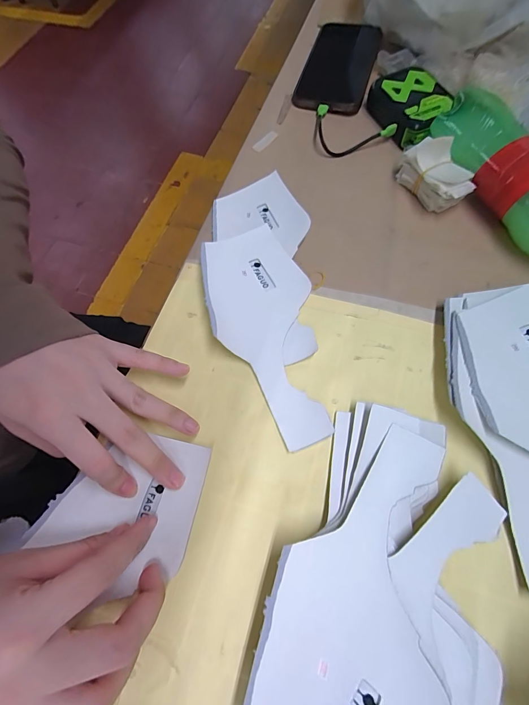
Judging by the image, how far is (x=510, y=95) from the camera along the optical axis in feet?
0.995

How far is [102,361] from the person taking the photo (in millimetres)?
221

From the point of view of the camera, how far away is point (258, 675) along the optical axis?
16.8 centimetres

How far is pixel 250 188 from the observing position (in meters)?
0.329

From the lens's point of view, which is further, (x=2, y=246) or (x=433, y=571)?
(x=2, y=246)

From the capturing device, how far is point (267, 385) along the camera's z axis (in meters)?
0.254

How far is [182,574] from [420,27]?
0.556m

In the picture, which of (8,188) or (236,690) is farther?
(8,188)

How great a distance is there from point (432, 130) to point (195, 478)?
38.3cm

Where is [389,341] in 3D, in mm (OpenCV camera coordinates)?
(101, -9, 265)

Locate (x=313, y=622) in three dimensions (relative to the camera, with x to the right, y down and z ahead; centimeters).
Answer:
(2.7, 14.5, 17.6)

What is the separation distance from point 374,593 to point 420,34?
524 mm

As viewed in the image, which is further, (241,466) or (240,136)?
(240,136)

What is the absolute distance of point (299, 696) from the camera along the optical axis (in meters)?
0.165

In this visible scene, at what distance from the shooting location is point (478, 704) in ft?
0.522

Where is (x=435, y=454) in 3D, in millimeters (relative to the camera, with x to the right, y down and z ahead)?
(109, 65, 209)

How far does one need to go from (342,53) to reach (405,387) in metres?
0.473

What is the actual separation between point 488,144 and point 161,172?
57.21 inches

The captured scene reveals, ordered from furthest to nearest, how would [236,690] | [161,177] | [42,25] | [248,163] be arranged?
[42,25] → [161,177] → [248,163] → [236,690]

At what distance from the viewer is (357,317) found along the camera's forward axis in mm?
276

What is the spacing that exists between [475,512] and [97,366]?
257 mm

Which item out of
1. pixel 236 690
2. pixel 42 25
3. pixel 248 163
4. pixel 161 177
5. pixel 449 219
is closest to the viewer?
pixel 236 690

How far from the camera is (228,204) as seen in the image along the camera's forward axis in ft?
1.074
